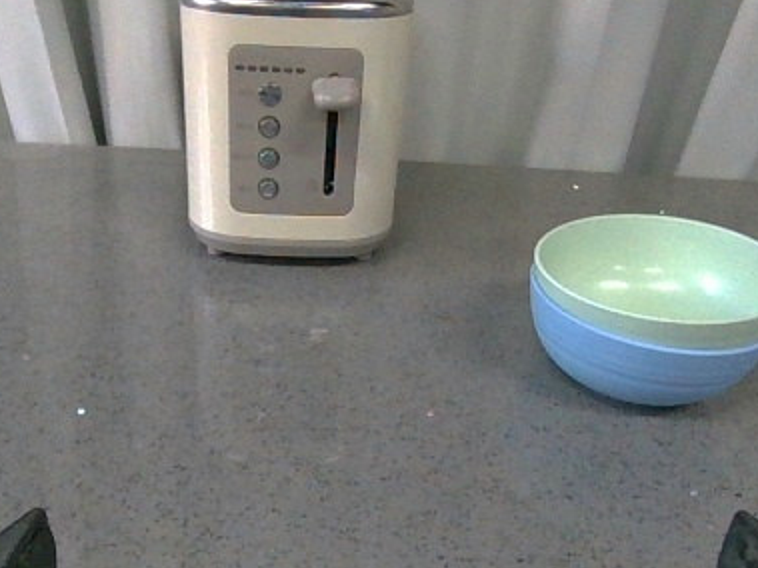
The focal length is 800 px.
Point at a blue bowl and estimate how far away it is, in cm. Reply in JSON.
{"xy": [633, 371], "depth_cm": 41.5}
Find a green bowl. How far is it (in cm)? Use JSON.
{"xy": [673, 281], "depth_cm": 50.0}
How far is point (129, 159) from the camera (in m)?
0.802
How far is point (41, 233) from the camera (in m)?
0.638
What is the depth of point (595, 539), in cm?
36.0
